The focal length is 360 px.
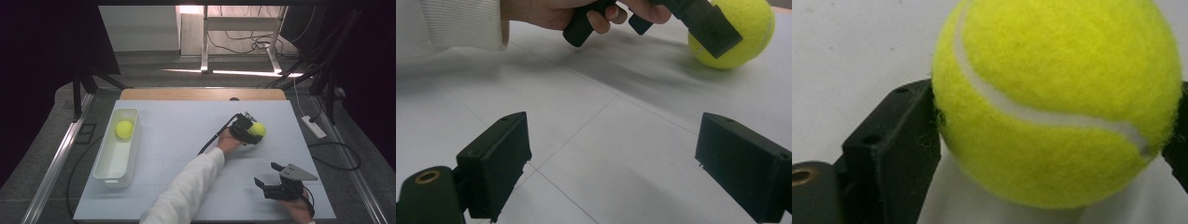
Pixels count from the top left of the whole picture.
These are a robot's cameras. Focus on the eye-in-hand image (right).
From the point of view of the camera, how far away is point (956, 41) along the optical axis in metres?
0.076

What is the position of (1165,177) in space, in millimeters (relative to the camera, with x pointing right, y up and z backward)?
(64, -24, -122)

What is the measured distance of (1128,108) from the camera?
0.067m

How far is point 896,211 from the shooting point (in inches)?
3.07

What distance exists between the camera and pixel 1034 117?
69mm

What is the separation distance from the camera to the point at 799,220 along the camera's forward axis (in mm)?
63

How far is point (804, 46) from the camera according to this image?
142 millimetres

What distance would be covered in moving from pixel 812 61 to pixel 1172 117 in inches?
4.89

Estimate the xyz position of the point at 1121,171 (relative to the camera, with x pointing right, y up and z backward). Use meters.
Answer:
(0.029, -0.013, -0.074)

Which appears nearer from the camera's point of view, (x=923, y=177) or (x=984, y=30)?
(x=984, y=30)

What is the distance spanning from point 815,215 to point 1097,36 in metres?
0.060

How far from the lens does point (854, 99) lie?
13.1 centimetres

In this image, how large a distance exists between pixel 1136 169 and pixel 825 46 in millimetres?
121

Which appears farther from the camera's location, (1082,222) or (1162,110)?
(1082,222)

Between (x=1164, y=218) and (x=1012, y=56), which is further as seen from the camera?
(x=1164, y=218)

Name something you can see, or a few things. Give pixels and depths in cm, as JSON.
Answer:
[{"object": "yellow tennis ball", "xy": [1057, 79], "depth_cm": 6.6}]

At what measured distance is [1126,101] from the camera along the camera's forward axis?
67 millimetres
